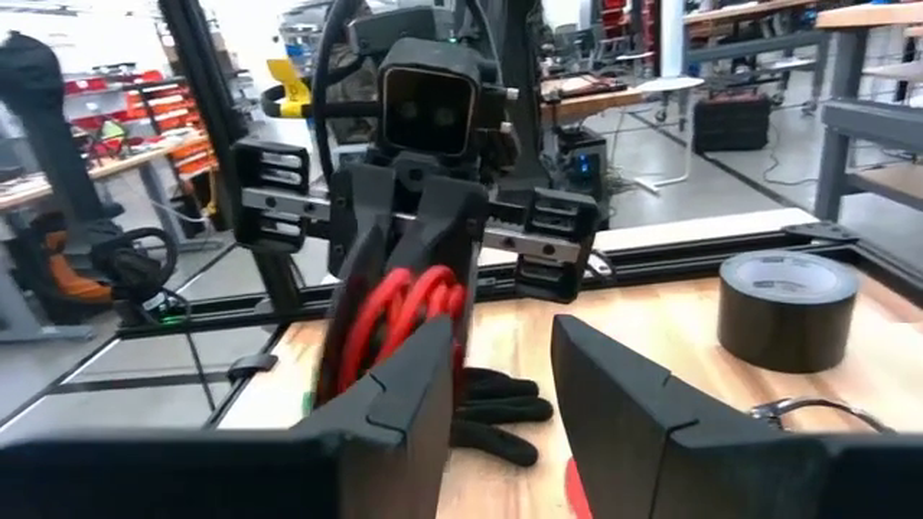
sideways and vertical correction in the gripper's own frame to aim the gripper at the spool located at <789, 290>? Right: 28.3 centimeters and down: 11.8 centimeters.
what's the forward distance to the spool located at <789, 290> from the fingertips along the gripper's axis 28.0 centimeters.
